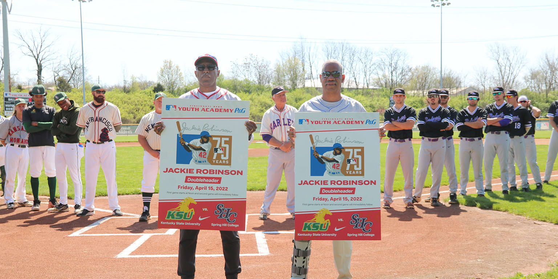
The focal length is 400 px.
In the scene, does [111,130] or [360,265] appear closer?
[360,265]

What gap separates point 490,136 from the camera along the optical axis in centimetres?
968

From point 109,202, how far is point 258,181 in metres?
5.39

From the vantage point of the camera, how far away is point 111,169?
7.63 metres

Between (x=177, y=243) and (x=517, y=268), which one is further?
(x=177, y=243)

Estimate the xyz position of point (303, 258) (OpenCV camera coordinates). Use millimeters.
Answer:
(240, 1167, 3883)

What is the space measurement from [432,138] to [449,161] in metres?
0.77

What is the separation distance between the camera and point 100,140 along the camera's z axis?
7.44 meters

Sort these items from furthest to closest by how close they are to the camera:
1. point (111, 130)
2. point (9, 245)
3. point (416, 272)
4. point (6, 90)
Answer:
1. point (6, 90)
2. point (111, 130)
3. point (9, 245)
4. point (416, 272)

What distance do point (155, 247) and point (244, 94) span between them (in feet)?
209

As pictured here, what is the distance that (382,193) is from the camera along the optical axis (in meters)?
10.7

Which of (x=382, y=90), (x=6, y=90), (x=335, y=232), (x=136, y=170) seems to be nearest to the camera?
(x=335, y=232)

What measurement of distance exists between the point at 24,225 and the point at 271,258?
4804mm

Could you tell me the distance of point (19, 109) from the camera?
28.9 ft

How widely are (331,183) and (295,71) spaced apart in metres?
69.5

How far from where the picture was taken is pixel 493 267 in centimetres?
473

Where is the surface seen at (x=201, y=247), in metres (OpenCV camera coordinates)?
(-1.09, 1.53, 5.60)

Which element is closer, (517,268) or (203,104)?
(203,104)

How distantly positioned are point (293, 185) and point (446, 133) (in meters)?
3.81

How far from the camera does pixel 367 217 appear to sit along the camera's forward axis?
3.70m

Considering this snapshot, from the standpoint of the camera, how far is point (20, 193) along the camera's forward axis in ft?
28.9

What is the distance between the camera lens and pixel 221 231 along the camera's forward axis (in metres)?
4.04

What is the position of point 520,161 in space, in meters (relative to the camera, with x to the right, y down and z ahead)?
(6.12, 0.56, 10.09)
